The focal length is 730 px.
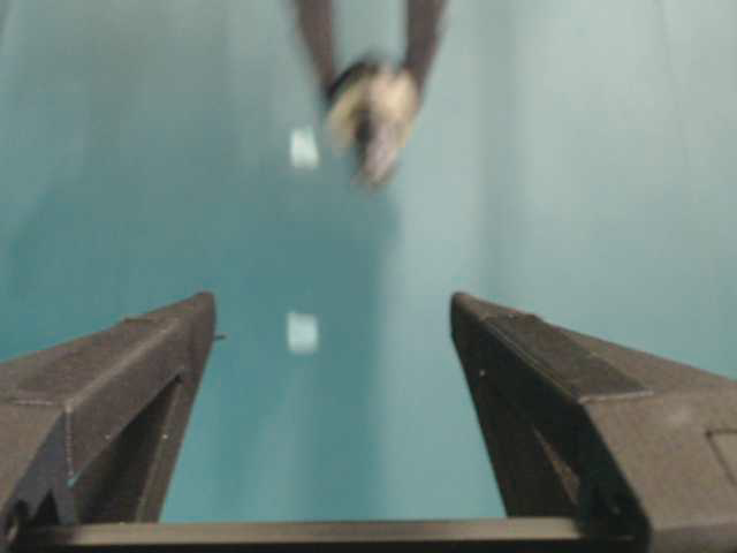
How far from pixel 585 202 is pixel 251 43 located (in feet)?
0.582

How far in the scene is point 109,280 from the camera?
31.2cm

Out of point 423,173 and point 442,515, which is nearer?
point 442,515

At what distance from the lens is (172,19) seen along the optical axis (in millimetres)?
359

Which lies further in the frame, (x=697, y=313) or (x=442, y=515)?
(x=697, y=313)

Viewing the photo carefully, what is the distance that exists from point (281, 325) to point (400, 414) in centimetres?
6.2

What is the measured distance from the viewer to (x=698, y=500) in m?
0.067

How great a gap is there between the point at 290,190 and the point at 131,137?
0.254 ft

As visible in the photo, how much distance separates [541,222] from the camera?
1.102ft

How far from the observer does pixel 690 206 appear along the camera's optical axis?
0.344 meters

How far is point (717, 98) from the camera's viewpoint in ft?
1.205

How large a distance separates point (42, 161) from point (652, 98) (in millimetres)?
293

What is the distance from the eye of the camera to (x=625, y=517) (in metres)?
0.071

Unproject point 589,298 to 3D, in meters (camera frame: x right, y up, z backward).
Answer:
(0.104, -0.012, -0.325)

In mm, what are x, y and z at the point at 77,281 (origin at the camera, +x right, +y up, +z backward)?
(-118, -4, -310)

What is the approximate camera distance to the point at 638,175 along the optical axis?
0.348m

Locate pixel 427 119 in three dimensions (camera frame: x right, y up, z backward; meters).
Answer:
(0.035, 0.073, -0.350)

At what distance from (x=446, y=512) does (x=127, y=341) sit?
209 millimetres

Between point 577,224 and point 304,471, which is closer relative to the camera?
point 304,471

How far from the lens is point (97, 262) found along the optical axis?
0.314 meters

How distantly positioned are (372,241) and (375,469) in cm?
9.9
